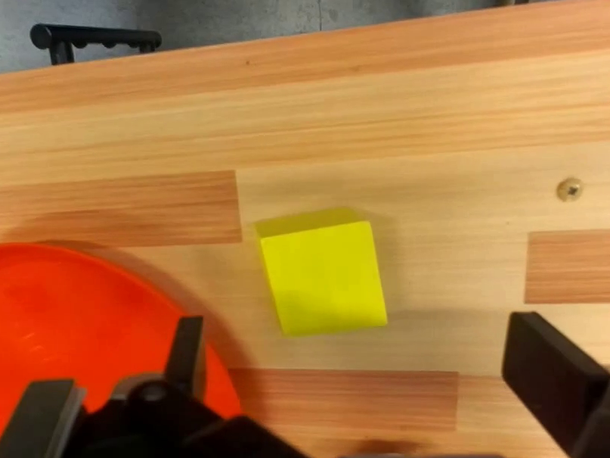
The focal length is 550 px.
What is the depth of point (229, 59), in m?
0.20
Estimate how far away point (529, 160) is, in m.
0.20
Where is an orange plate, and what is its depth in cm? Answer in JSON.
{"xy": [7, 326], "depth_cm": 27.0}
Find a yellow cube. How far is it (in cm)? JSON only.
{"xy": [324, 278], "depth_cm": 19.9}
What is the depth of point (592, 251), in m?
0.20
